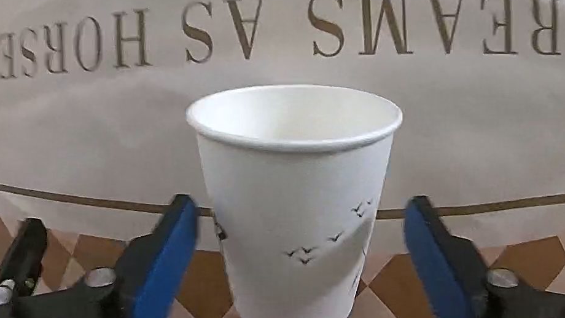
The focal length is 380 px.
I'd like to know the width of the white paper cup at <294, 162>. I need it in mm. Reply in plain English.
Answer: 55 millimeters or so.
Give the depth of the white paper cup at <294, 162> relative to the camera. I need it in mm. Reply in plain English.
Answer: It's roughly 94 millimeters from the lens.
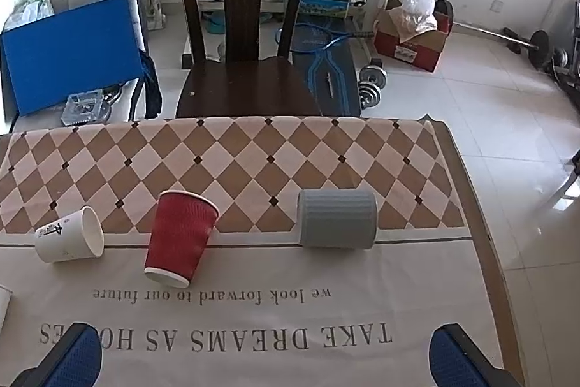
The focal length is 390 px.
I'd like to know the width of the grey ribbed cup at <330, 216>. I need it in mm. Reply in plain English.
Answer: 103 millimeters or so.
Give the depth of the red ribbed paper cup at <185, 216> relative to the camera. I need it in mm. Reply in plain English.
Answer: It's roughly 490 millimeters from the lens.
